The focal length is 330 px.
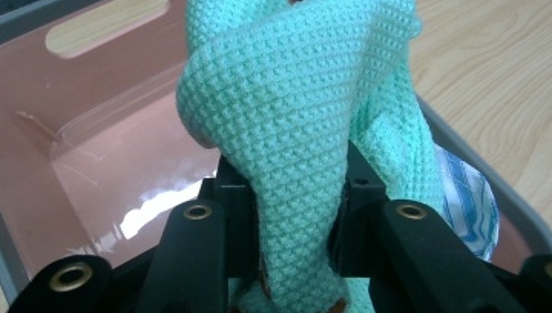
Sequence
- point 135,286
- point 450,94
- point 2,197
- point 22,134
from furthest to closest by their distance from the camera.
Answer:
point 450,94 > point 22,134 > point 2,197 > point 135,286

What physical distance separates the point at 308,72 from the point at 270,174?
0.026 m

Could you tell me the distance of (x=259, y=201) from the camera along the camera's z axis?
8.2 cm

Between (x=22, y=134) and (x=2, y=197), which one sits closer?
(x=2, y=197)

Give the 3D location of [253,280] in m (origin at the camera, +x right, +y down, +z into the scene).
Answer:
(-0.006, 0.032, 0.086)

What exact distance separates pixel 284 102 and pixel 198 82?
20 mm

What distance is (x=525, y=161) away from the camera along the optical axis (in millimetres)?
262

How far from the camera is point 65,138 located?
0.237 metres

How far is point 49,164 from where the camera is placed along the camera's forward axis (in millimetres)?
227

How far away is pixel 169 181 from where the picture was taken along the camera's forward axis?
0.761 ft

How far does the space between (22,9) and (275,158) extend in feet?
0.625

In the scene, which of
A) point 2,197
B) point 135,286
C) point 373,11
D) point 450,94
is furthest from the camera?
point 450,94

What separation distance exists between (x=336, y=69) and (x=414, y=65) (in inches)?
9.54

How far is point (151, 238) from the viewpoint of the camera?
0.215m

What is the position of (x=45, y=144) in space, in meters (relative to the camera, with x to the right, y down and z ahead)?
(-0.165, -0.008, 0.229)

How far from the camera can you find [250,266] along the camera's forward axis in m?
0.085

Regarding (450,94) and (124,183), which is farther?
(450,94)

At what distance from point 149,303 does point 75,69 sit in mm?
217

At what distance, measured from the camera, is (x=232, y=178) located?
0.280 feet

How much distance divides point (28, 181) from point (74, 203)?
0.121 feet

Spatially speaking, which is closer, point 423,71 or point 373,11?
point 373,11

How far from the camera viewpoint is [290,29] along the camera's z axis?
0.078m

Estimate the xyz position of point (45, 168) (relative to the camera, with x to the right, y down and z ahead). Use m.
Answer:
(-0.157, 0.008, 0.219)
